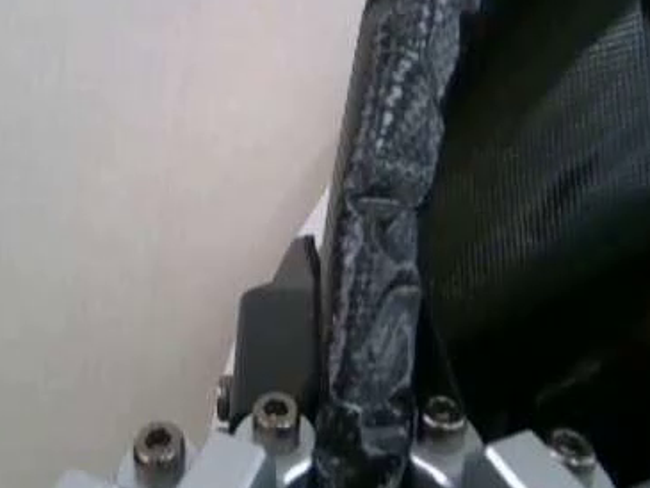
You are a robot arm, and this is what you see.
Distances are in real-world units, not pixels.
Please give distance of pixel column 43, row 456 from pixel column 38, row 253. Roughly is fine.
11 cm
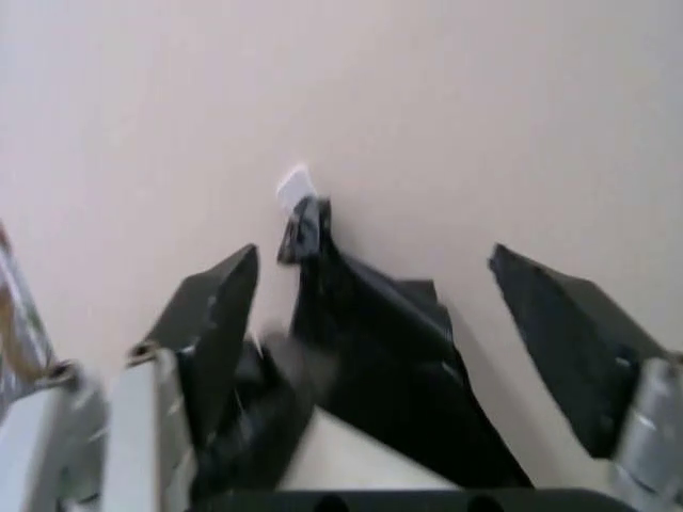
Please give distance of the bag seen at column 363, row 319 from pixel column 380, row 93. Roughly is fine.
19 cm
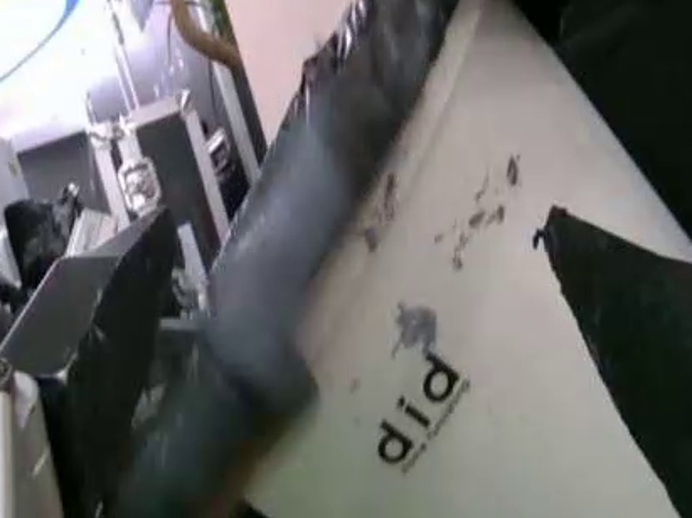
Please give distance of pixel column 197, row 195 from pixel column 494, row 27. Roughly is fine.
107 cm
